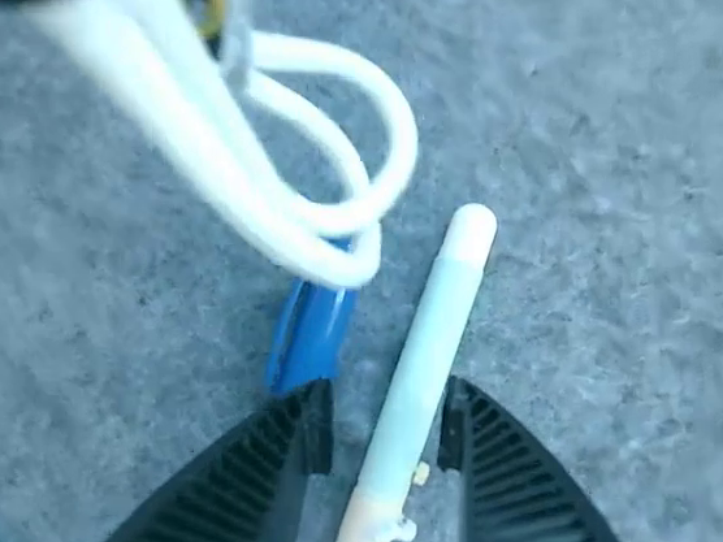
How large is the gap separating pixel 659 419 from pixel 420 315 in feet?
0.203

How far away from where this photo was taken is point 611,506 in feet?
0.447

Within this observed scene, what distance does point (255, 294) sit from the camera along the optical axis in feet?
0.496

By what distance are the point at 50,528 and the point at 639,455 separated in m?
0.145

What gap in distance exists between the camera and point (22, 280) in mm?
157

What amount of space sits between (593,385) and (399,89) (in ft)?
0.294

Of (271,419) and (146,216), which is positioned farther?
(146,216)

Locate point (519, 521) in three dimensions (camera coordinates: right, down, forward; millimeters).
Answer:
(23, 37, 85)

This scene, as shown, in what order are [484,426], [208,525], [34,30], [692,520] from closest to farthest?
1. [208,525]
2. [484,426]
3. [692,520]
4. [34,30]

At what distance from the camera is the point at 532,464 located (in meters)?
0.098

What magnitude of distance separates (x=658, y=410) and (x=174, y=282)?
12.4 centimetres

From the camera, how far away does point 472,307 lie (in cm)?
14.5

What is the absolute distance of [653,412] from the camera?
0.138 m

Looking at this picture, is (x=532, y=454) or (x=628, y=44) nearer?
(x=532, y=454)

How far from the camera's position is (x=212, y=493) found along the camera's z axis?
9.2 centimetres

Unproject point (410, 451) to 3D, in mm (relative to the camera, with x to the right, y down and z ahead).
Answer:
(11, 42, 135)

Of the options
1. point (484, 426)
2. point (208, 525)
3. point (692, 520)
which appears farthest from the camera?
point (692, 520)

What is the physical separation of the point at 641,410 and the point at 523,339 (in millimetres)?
32

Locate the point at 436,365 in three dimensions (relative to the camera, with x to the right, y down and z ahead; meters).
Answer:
(0.018, 0.022, 0.138)

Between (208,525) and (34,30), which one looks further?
(34,30)

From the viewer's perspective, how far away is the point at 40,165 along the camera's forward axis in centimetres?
16.0

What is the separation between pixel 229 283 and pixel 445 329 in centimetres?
5.7

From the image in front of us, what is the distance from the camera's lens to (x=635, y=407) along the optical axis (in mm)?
138
